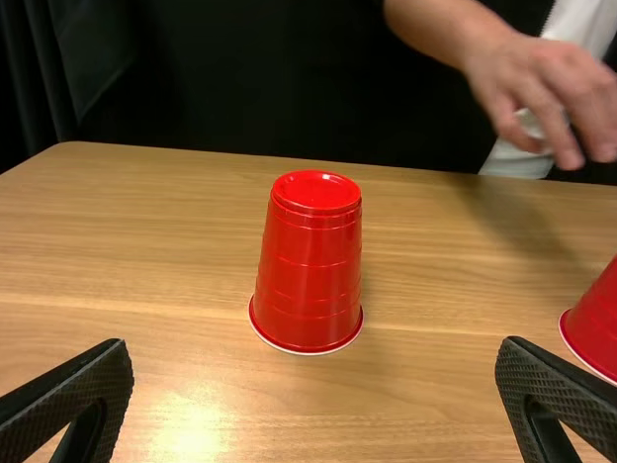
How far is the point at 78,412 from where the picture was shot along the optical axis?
0.208 ft

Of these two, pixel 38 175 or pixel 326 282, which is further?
pixel 38 175

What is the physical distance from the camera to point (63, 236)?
0.39m

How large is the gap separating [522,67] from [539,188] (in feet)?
1.08

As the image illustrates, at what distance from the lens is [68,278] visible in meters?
0.34

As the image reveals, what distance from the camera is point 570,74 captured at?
29.1 centimetres

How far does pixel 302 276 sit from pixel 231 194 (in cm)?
26.4

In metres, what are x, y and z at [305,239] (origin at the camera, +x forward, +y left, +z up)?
(0.249, 0.002, -0.005)

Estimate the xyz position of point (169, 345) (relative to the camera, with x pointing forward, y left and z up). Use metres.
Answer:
(0.283, 0.102, -0.084)

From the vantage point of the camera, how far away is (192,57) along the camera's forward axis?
618mm

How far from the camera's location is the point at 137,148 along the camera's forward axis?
1.987ft

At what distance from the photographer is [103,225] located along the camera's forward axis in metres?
0.41

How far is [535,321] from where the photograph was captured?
333 mm

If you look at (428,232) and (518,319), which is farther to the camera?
(428,232)

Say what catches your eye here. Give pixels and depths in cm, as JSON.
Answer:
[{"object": "dark curtain", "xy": [98, 62], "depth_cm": 63.6}]

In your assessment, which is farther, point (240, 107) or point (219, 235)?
point (240, 107)

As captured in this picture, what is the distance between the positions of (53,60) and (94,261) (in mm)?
510

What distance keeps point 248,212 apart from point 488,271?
0.889 feet
